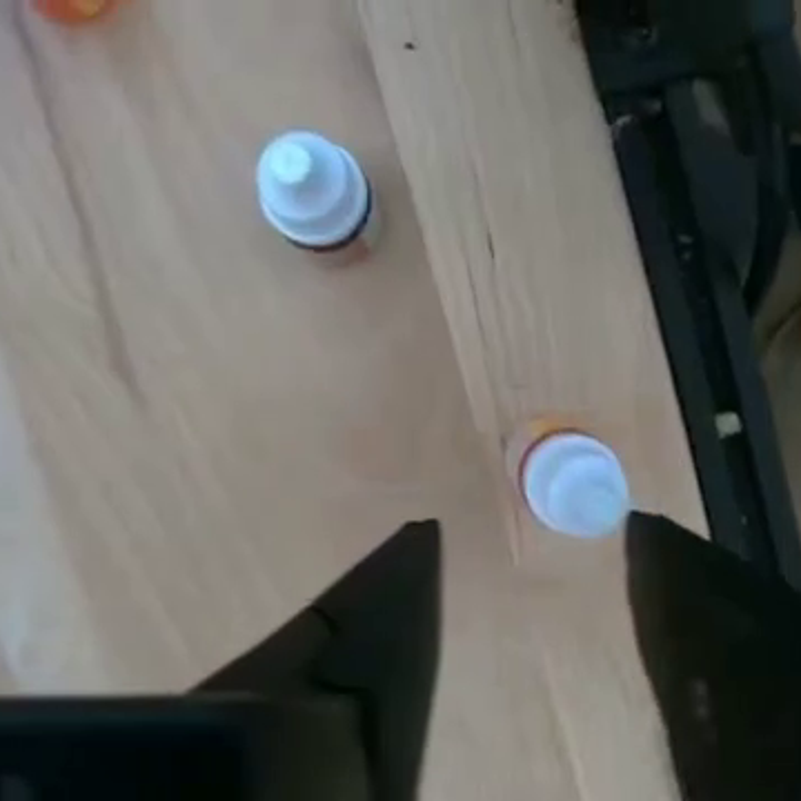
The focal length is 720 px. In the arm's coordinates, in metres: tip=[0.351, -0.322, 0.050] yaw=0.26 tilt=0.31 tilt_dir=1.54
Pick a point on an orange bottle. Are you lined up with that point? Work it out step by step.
Orange bottle: pixel (575, 481)
Where the gripper would land: (488, 483)
Error right in the image ~ 0.009 m
Error up in the image ~ 0.007 m
Image right, in the arm's axes = (cos(yaw), sin(yaw)) = (cos(0.26), sin(0.26)) = (0.966, 0.257)
Image up, in the arm's axes = (-sin(yaw), cos(yaw)) = (-0.257, 0.966)
Move = error right * image right + error up * image up = 0.009 * (0.966, 0.257) + 0.007 * (-0.257, 0.966) = (0.007, 0.009) m
Target = tip + move = (0.351, -0.322) + (0.007, 0.009) = (0.358, -0.313) m
Distance to move = sqrt(0.007**2 + 0.009**2) = 0.011 m
Lined up (within 0.02 m)? 0.011 < 0.02, so yes
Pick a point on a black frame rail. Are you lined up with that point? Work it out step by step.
Black frame rail: pixel (706, 354)
Where the gripper would land: (488, 483)
Error right in the image ~ 0.049 m
Error up in the image ~ 0.028 m
Image right, in the arm's axes = (cos(yaw), sin(yaw)) = (cos(0.26), sin(0.26)) = (0.966, 0.257)
Image up, in the arm's axes = (-sin(yaw), cos(yaw)) = (-0.257, 0.966)
Move = error right * image right + error up * image up = 0.049 * (0.966, 0.257) + 0.028 * (-0.257, 0.966) = (0.040, 0.040) m
Target = tip + move = (0.351, -0.322) + (0.040, 0.040) = (0.391, -0.282) m
Distance to move = sqrt(0.040**2 + 0.040**2) = 0.057 m
Lined up (within 0.02 m)? 0.057 >= 0.02, so no
